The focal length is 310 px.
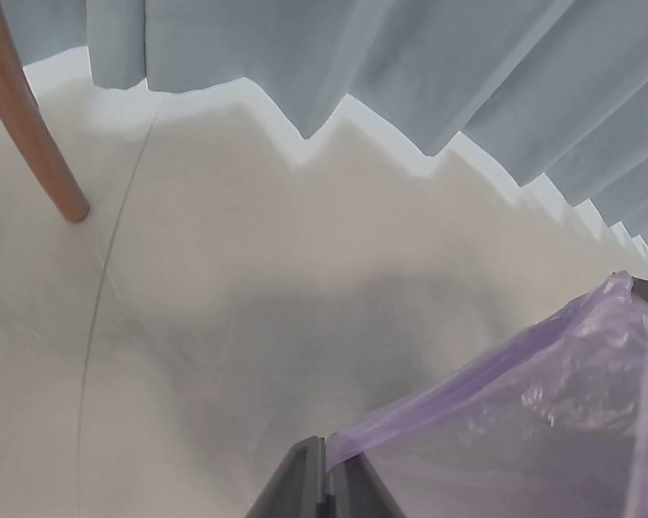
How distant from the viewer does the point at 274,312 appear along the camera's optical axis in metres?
0.290

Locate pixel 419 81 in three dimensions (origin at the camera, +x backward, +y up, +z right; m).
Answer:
(-0.382, 0.239, 0.127)

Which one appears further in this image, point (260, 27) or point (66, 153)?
point (260, 27)

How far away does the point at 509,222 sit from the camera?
49.8 centimetres

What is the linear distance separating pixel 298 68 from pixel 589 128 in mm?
433

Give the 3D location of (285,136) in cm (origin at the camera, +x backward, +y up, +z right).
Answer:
(-40.2, 16.4, -5.0)

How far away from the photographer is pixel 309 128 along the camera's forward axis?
36.1 centimetres

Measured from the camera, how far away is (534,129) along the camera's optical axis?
1.429 ft

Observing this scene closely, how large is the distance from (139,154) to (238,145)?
0.117 metres

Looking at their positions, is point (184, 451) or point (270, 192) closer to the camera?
point (184, 451)

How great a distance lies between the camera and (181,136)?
34.7cm

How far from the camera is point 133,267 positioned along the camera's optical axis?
0.262m

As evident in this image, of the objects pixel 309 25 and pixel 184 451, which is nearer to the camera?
pixel 184 451

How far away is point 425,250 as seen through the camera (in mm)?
394

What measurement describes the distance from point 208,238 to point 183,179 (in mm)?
81

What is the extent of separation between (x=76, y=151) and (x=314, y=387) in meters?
0.365

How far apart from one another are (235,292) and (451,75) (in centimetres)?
36.6

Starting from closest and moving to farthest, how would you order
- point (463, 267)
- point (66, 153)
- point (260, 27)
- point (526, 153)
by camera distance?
point (66, 153)
point (260, 27)
point (463, 267)
point (526, 153)

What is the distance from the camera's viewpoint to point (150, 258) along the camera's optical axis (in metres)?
0.271

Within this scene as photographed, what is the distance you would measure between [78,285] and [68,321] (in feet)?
0.113

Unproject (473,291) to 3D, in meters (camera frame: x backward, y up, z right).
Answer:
(-0.394, -0.041, 0.200)

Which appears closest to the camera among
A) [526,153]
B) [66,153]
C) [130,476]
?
[130,476]

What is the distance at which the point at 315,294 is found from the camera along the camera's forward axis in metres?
0.314
